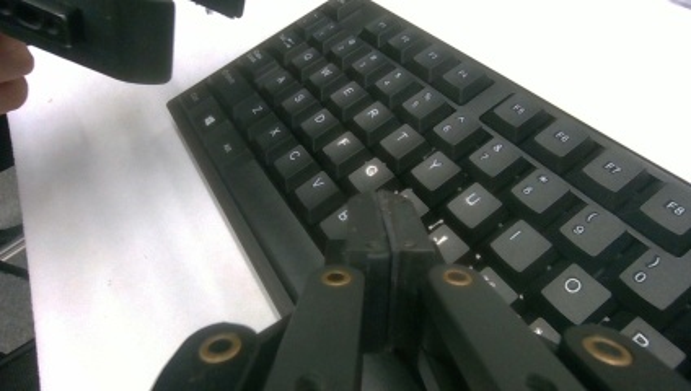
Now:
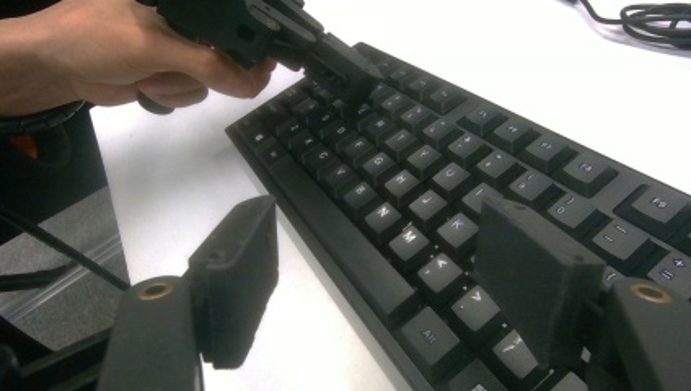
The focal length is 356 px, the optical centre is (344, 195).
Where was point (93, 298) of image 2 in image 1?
hidden
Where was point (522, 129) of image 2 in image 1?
[576, 138]
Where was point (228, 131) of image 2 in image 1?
[171, 107]
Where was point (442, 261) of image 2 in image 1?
hidden
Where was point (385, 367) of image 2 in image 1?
out of view
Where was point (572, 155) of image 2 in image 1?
[651, 185]
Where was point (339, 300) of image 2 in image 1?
hidden
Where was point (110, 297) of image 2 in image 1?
hidden
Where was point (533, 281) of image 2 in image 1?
on the gripper
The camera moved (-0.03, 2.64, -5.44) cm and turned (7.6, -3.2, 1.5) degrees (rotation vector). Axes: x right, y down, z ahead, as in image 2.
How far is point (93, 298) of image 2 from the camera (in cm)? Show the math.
Match in image 1: hidden, so can't triangulate
Depth by eye ≈ 107.0 cm
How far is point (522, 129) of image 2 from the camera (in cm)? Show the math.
Match in image 1: (576, 138)
Lens distortion: small
Corrected for the turn = (576, 138) rotated by (-7.6, 3.2, -1.5) degrees = (601, 178)
Shift in x = 601 - 522 = 79 px
Pixels from centre = 601 - 344 = 257 px
Depth = (focal length × move right - pixels from centre × move ahead) / shift = (356 × (-0.03) - 257 × (-5.44)) / 79 = (-10.68 - (-1398.08)) / 79 = 1387.4 / 79 = 17.6 cm
